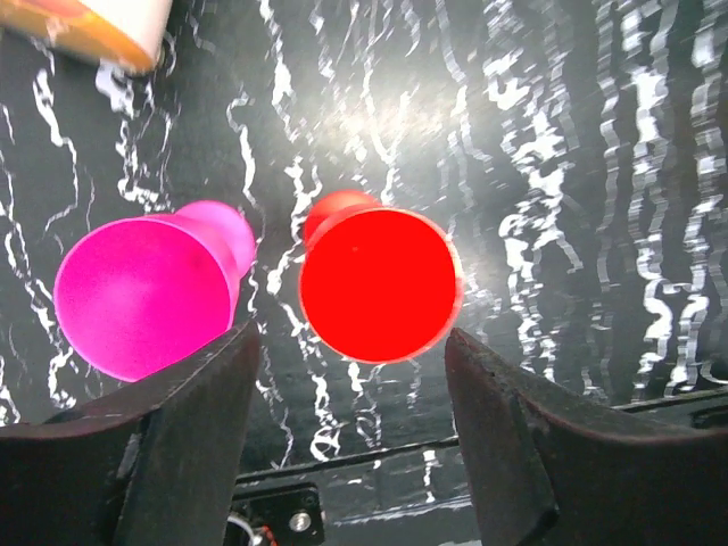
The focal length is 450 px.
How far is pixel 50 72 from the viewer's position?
32.9 centimetres

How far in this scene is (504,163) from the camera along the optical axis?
38.8cm

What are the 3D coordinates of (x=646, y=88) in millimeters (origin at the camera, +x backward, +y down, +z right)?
(-388, -166, 256)

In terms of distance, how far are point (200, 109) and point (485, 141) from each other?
0.773 feet

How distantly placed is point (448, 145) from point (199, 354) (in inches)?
12.61

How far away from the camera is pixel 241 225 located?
36.3 cm

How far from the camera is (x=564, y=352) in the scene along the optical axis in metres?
0.438

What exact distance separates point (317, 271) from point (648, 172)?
0.350 m

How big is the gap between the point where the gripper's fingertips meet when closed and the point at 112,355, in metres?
0.144

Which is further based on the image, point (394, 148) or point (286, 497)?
point (286, 497)

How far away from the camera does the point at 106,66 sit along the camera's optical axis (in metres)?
0.333

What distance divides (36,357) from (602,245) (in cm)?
51.5

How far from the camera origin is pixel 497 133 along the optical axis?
0.381 m

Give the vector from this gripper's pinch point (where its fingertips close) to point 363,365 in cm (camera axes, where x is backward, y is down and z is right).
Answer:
(-26.5, 6.4, 0.9)

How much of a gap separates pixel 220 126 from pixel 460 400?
307 millimetres

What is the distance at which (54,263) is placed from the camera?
14.18 inches

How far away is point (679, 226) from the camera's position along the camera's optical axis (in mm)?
423

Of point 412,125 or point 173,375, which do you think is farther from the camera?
point 412,125

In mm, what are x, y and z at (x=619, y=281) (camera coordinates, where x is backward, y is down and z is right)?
(-428, 5, 255)

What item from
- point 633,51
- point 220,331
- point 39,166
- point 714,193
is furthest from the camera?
point 714,193

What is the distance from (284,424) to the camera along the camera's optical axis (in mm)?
418

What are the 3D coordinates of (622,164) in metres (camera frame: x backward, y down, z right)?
(-0.402, -0.102, 0.243)

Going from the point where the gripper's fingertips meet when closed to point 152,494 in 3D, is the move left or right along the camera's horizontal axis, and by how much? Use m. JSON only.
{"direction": "left", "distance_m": 0.031}

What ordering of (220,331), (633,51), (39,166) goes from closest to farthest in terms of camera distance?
(220,331), (39,166), (633,51)

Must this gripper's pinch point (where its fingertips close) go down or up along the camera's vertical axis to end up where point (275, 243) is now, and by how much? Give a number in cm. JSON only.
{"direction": "up", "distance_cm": 4.6}

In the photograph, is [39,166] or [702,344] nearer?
[39,166]

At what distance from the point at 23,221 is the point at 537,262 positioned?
0.438 metres
